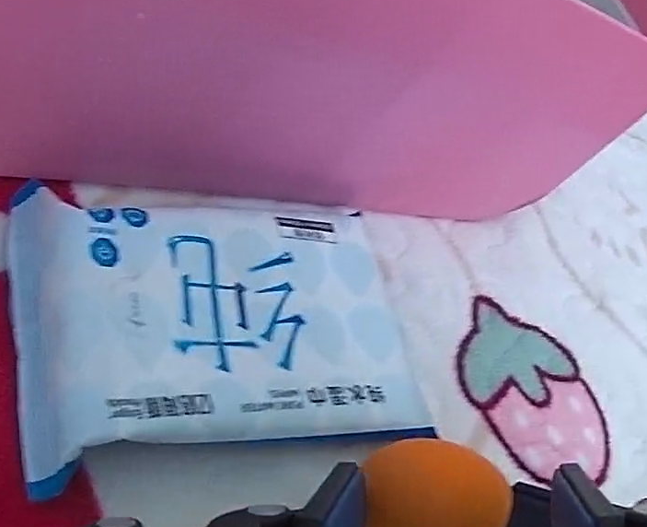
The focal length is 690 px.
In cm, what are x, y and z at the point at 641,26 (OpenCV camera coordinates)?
(12.0, -9.5, 23.6)

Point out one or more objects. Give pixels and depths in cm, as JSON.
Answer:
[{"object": "blanket", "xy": [630, 265], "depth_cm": 32.3}, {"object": "wipes pack", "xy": [207, 340], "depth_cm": 17.4}, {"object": "orange sponge", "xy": [433, 524], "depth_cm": 15.0}]

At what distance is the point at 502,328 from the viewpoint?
255 millimetres

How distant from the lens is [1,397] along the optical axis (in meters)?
0.16

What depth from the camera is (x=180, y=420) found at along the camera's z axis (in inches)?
6.15

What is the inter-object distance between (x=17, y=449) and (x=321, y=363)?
0.09 m

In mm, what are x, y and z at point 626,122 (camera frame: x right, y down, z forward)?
(112, -55, 239)

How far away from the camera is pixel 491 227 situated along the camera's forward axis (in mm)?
287

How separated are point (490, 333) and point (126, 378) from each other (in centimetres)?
14.4

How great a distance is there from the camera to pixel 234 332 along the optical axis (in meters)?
0.18

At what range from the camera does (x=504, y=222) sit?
0.29 m

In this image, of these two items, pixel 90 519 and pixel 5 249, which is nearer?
pixel 90 519

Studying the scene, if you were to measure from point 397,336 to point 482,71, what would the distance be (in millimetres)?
86

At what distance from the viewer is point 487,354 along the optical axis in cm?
24.4

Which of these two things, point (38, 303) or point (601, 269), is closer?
point (38, 303)

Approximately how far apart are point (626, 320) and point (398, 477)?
18.8 cm

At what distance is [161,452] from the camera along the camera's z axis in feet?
0.56

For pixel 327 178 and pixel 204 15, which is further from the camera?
pixel 327 178
